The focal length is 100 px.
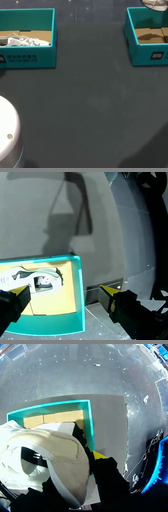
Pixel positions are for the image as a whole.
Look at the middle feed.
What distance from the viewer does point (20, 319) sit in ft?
0.974

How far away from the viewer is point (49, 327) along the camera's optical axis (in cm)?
29.6

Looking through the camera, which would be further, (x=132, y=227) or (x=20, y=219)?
(x=132, y=227)

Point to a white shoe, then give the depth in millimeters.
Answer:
(29, 280), 265 millimeters

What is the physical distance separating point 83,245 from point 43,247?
171 millimetres

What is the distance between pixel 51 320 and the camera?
1.117 feet

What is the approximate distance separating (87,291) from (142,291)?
1.724 metres

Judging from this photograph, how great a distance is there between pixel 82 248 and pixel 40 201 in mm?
294

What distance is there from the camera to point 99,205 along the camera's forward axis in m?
0.432

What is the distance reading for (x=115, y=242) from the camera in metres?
0.461

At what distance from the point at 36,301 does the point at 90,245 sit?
35.4 centimetres

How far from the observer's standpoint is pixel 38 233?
0.359 metres

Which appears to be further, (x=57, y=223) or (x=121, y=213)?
(x=121, y=213)

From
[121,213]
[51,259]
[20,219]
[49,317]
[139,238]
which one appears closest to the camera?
[51,259]

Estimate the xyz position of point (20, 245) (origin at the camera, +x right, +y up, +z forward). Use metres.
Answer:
(-0.268, 0.041, 0.337)

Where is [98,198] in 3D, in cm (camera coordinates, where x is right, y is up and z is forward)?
(8.8, 29.7, 43.0)

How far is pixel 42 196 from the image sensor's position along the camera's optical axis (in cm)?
35.1

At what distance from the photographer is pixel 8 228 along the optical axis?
31.5 cm
